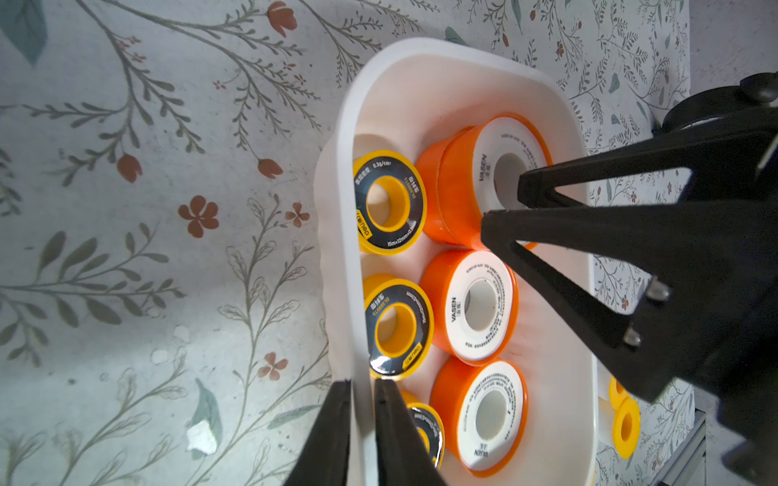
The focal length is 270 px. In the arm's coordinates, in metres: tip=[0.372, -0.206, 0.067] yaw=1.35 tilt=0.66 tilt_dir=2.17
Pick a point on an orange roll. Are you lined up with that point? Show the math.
Orange roll: pixel (479, 399)
Spot straight below the gripper: (370, 394)
Offset right in the picture ≈ 0.096 m
Offset up in the picture ≈ -0.043 m
Picture right, in the arm's axes = (cos(yaw), sin(yaw)) = (cos(1.35), sin(1.35)) = (0.219, 0.976)
Picture up, in the arm's axes = (-sin(yaw), cos(yaw)) = (-0.976, 0.219)
Move = offset right × picture right + offset up × picture up = 0.096 × (0.219, 0.976) + (-0.043) × (-0.976, 0.219) = (0.063, 0.084) m
Goal = tip + move = (0.372, -0.206) + (0.063, 0.084) = (0.435, -0.122) m
Length of the move = √(0.063² + 0.084²) = 0.105 m
Lined up (within 0.02 m)? 0.105 ≥ 0.02, so no
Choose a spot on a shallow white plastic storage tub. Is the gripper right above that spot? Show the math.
Shallow white plastic storage tub: pixel (430, 86)
Spot straight below the gripper: (370, 394)
Offset right in the picture ≈ 0.045 m
Offset up in the picture ≈ 0.122 m
Picture right, in the arm's axes = (cos(yaw), sin(yaw)) = (cos(1.35), sin(1.35)) = (0.219, 0.976)
Picture up, in the arm's axes = (-sin(yaw), cos(yaw)) = (-0.976, 0.219)
Move = offset right × picture right + offset up × picture up = 0.045 × (0.219, 0.976) + 0.122 × (-0.976, 0.219) = (-0.109, 0.071) m
Goal = tip + move = (0.372, -0.206) + (-0.109, 0.071) = (0.263, -0.135) m
Length of the move = √((-0.109)² + 0.071²) = 0.130 m
Lined up (within 0.02 m)? 0.130 ≥ 0.02, so no
